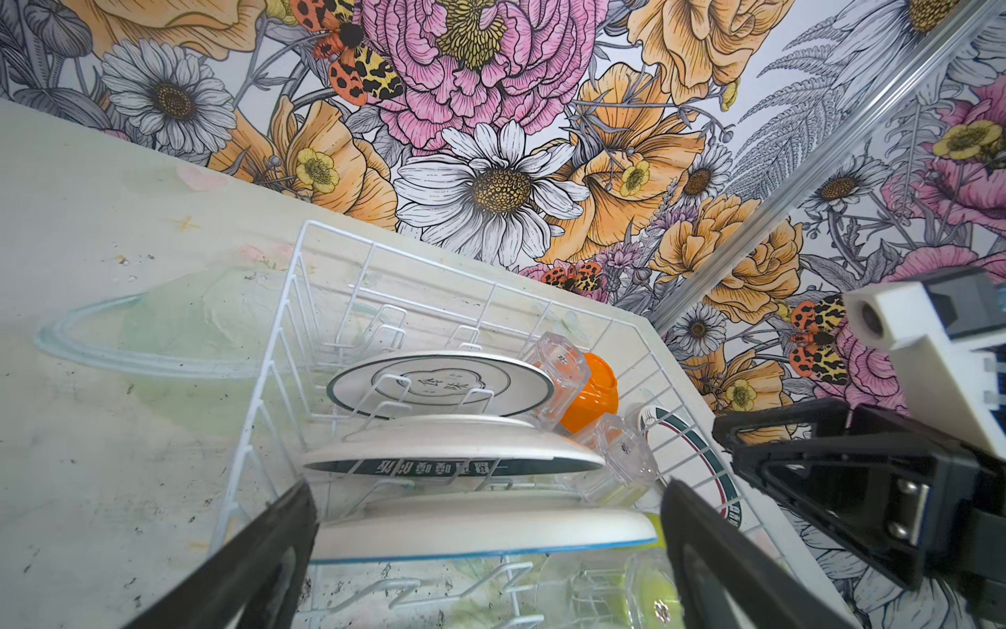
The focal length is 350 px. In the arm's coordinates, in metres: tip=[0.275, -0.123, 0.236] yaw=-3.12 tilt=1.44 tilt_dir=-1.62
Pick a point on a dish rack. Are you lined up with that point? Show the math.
Dish rack: pixel (368, 297)
Going straight down, the gripper lands: below the image
Gap right in the image ≈ -0.056 m
Gap up in the image ≈ 0.333 m
Image right, in the arm's axes = (cos(yaw), sin(yaw)) = (cos(-3.12), sin(-3.12)) = (-1.000, -0.022)
Image up, in the arm's axes = (-sin(yaw), cos(yaw)) = (0.022, -1.000)
Move = gap right * image right + gap up * image up = -0.056 * (-1.000, -0.022) + 0.333 * (0.022, -1.000) = (0.063, -0.332) m
Goal = tip + move = (0.275, -0.123) + (0.063, -0.332) = (0.338, -0.455) m
Distance to move = sqrt(0.063^2 + (-0.332)^2) = 0.338 m
Lined up (within 0.02 m)? 0.338 >= 0.02, so no
